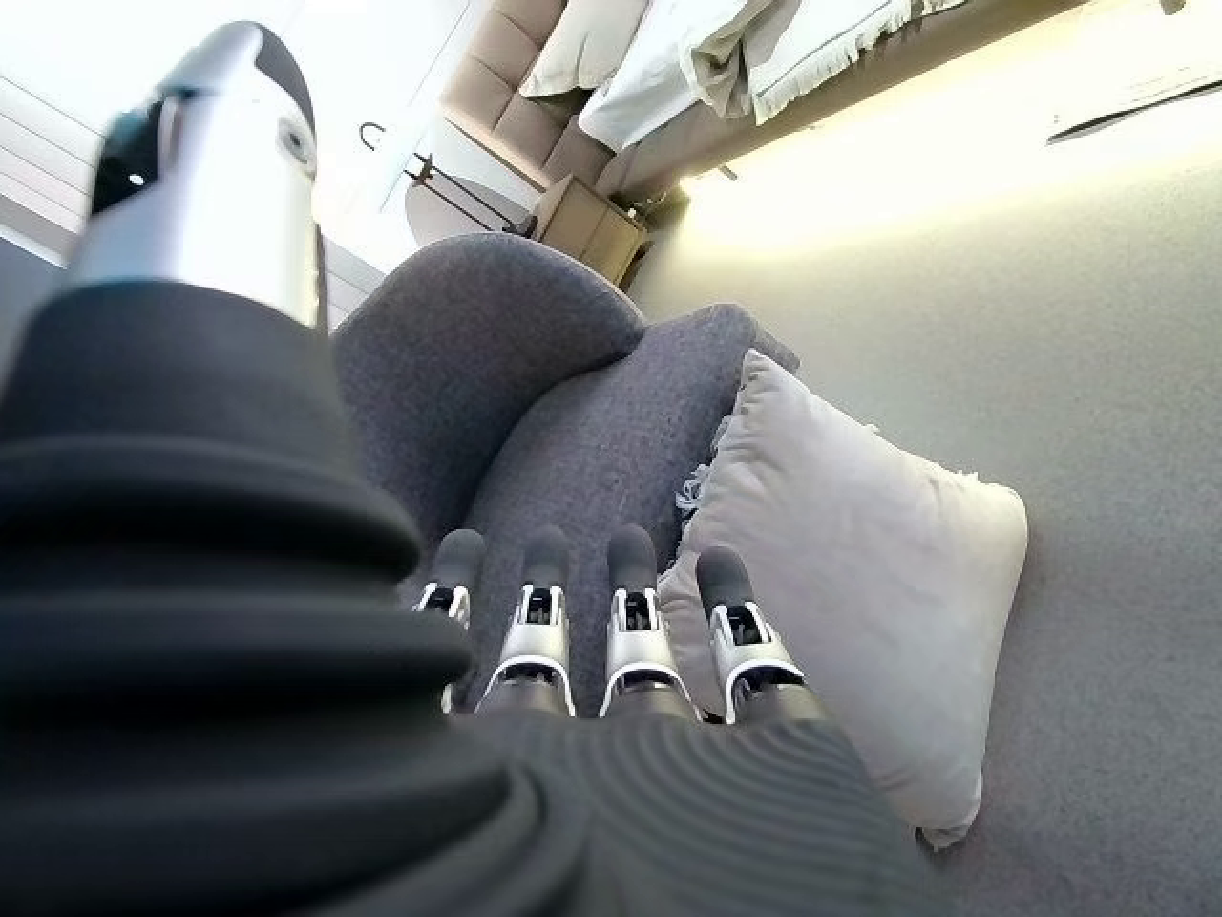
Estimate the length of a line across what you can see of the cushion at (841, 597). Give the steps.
Real size ≈ 36.4 cm
Endpoints: (692, 516), (994, 681)
Size in the image = √((994 - 692)² + (681 - 516)²) = 344 px
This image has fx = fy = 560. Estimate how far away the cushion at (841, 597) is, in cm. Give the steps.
Depth = focal length × real size / size in the image = 560 × 36.4 / 344 = 59.3 cm
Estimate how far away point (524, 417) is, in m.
1.062
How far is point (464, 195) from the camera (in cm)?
202.0
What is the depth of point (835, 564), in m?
0.560
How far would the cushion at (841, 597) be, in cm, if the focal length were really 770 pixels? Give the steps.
Depth = focal length × real size / size in the image = 770 × 36.4 / 344 = 81.5 cm
